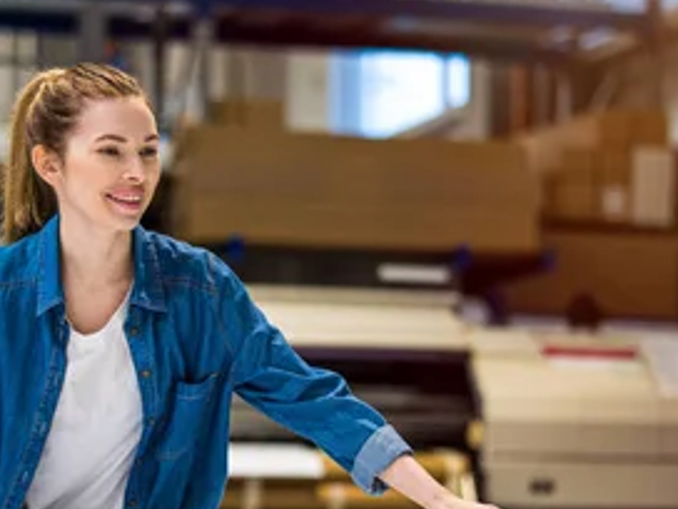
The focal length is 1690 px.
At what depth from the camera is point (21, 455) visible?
1.97 metres

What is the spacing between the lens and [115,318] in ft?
6.62

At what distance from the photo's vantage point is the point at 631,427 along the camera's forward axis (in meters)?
4.31

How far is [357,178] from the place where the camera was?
465cm

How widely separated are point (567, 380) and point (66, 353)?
2.51 meters

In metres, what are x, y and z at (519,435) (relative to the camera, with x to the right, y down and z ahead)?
(0.44, 0.45, 4.21)

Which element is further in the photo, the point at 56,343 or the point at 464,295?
the point at 464,295

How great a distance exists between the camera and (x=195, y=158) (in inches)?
177

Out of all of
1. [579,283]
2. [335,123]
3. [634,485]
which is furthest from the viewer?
[335,123]

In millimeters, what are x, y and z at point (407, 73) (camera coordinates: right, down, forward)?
(375, -996, 9421)

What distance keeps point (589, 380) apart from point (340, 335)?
0.65 m

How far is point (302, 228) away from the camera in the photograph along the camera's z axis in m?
4.59

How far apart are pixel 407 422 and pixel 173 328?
7.40 ft

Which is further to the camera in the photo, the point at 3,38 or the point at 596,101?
the point at 3,38

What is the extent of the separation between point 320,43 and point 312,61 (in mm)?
4389

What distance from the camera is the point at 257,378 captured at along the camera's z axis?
6.85 ft

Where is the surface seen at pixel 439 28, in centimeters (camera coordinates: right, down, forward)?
(34, -77, 587)

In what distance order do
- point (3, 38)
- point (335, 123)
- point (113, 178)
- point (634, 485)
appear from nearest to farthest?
point (113, 178) < point (634, 485) < point (335, 123) < point (3, 38)

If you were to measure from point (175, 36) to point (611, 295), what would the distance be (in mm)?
1700

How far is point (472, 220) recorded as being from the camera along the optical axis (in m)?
4.73

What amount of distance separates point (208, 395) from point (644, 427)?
247 cm

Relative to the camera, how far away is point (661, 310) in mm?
5399

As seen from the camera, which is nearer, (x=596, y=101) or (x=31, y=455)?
(x=31, y=455)
